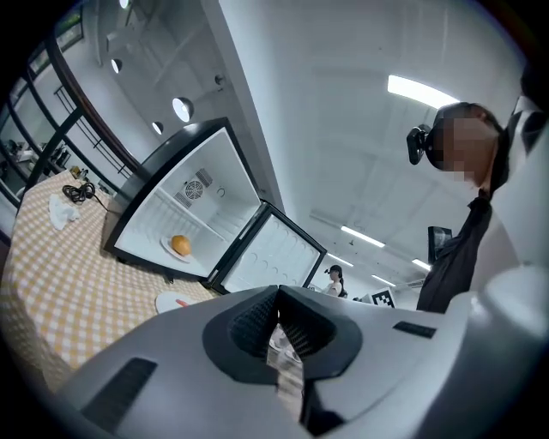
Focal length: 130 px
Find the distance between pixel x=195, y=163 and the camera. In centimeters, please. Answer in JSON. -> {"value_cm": 46.3}
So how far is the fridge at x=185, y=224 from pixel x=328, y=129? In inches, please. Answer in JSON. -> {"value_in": 112.3}
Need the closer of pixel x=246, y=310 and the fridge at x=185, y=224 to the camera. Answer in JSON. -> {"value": "pixel x=246, y=310"}
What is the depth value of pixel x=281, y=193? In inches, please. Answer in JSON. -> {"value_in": 93.9}
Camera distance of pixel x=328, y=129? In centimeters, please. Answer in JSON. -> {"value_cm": 216.9}
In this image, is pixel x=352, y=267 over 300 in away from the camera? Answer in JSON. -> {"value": false}
